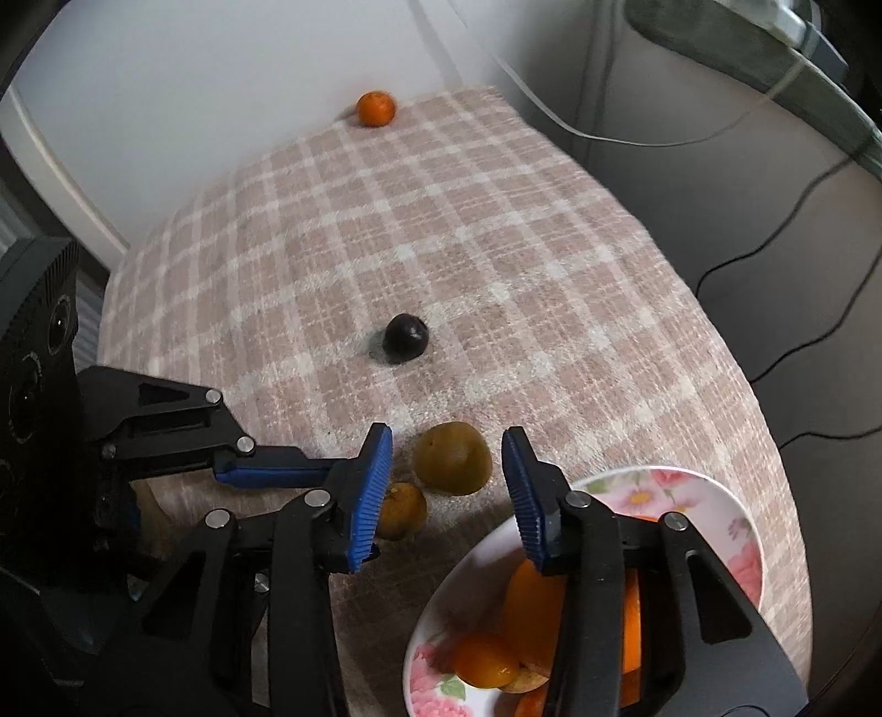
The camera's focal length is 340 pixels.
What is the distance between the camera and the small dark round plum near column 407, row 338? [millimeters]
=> 161
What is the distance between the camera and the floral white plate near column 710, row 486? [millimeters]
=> 107
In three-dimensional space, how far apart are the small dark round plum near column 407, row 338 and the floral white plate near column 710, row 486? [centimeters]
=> 16.1
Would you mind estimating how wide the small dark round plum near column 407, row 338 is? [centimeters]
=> 2.5
